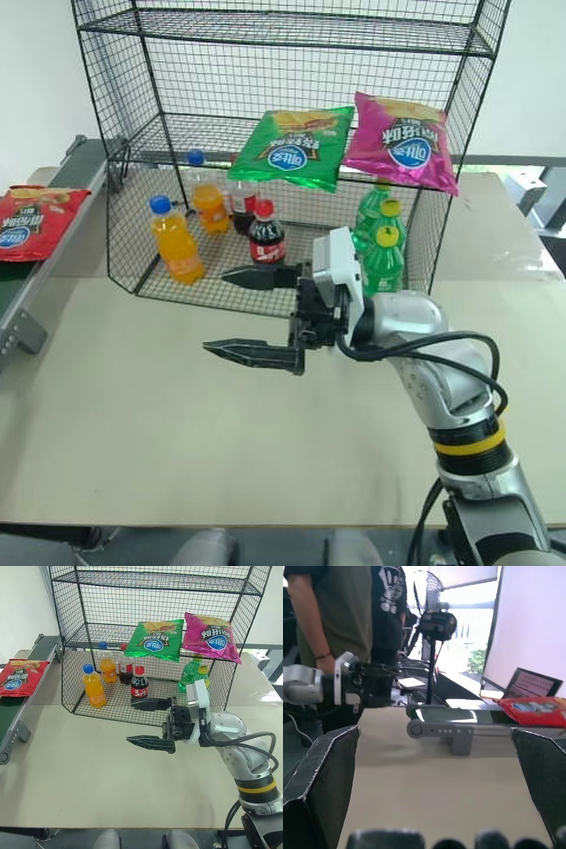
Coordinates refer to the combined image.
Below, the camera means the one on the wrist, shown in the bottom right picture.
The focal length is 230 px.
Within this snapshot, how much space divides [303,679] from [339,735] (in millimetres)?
343

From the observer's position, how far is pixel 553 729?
18.53 inches

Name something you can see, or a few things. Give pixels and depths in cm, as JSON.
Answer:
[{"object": "person", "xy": [344, 619], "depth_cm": 87.9}]

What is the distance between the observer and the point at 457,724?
0.447 meters

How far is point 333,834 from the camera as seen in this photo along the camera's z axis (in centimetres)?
6.7

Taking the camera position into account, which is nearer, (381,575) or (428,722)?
(428,722)

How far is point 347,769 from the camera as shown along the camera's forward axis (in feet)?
0.271

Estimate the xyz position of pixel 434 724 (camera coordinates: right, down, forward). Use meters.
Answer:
(0.018, 0.033, 0.447)

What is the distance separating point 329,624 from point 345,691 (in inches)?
23.49

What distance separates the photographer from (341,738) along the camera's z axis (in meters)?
0.079

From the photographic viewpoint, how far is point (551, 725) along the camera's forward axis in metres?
0.472

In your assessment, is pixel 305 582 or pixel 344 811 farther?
pixel 305 582

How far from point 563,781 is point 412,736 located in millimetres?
386

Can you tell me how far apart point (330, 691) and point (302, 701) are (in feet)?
0.159

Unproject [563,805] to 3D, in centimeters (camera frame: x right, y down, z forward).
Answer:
(4.2, 3.0, 7.1)

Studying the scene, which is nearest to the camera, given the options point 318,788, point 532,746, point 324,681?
point 318,788

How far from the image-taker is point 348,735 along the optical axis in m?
0.086

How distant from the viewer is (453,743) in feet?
1.512
